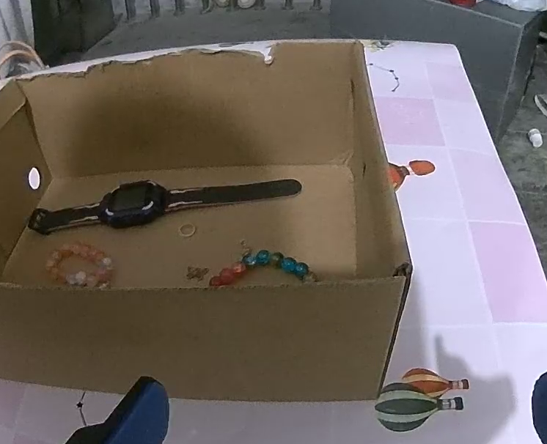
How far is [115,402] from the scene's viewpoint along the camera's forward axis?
24.0 cm

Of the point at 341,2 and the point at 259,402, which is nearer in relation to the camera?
the point at 259,402

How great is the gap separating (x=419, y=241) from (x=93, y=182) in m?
0.288

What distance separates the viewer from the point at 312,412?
0.227 metres

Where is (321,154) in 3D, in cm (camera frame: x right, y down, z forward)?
(3.9, -5.6, 37.1)

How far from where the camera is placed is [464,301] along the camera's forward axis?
0.266m

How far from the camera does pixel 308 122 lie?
0.352 metres

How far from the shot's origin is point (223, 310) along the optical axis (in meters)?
0.169

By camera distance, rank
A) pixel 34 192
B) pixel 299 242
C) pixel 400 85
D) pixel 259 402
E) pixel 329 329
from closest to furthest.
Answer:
1. pixel 329 329
2. pixel 259 402
3. pixel 299 242
4. pixel 34 192
5. pixel 400 85

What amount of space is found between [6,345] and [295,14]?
216.0 cm

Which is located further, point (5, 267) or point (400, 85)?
point (400, 85)

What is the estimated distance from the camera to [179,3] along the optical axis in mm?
2204

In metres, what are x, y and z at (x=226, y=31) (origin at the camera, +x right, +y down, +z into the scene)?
(-0.241, -0.877, 1.947)

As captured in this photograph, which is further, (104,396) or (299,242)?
(299,242)

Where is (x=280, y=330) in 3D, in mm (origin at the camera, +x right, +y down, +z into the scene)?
(2, 43, 176)

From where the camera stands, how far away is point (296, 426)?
8.74 inches

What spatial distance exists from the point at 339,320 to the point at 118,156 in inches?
11.33

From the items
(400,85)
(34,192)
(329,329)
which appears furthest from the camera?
(400,85)

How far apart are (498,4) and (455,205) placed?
0.963 metres

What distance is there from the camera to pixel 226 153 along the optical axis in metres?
0.376

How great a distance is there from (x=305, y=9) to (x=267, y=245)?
2.122 meters

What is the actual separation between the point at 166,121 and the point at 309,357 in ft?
0.794

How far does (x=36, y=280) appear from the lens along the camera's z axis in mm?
314
